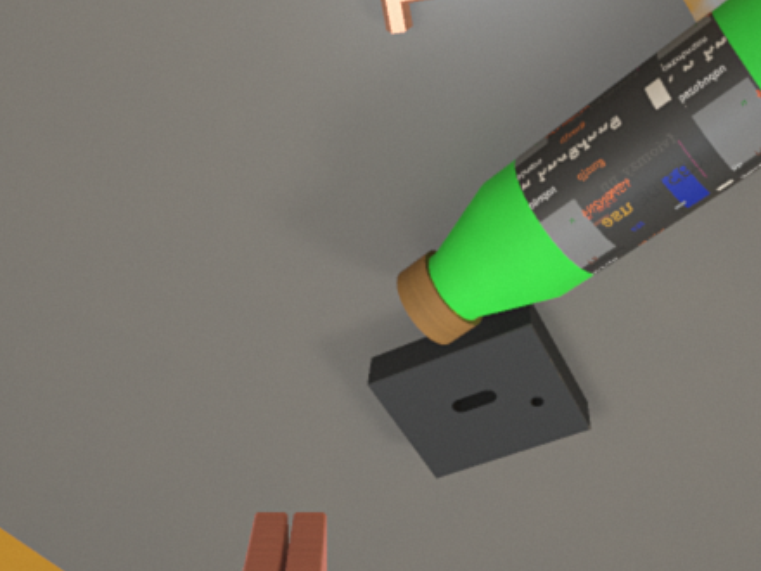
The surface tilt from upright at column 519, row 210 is 42 deg.
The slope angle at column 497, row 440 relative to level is 0 deg.
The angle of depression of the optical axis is 54 deg.
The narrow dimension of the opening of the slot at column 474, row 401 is 0.7 cm.
